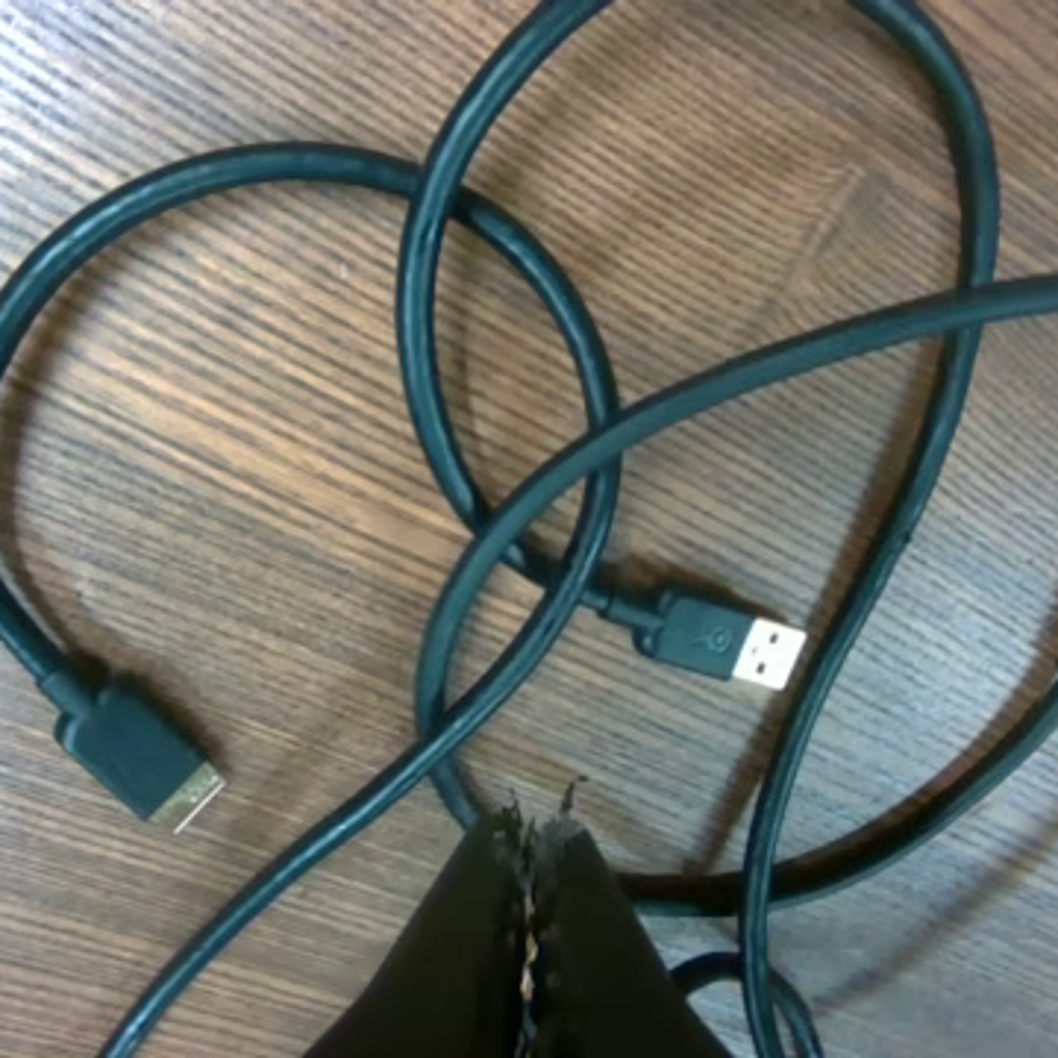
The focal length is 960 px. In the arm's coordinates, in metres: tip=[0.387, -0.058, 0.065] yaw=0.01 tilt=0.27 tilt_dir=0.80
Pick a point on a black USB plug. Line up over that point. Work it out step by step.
Black USB plug: pixel (116, 733)
Going straight down, the gripper lands at: (458, 626)
Gap right in the picture ≈ -0.055 m
Gap up in the picture ≈ -0.015 m
Picture right, in the arm's axes = (cos(yaw), sin(yaw)) = (cos(0.01), sin(0.01)) = (1.000, 0.010)
Picture up, in the arm's axes = (-sin(yaw), cos(yaw)) = (-0.010, 1.000)
Move = gap right · picture right + gap up · picture up = -0.055 · (1.000, 0.010) + (-0.015) · (-0.010, 1.000) = (-0.055, -0.016) m
Target = tip + move = (0.387, -0.058) + (-0.055, -0.016) = (0.332, -0.074) m
Distance to move = √((-0.055)² + (-0.016)²) = 0.057 m
Lined up before the move (within 0.02 m)? 0.057 ≥ 0.02, so no
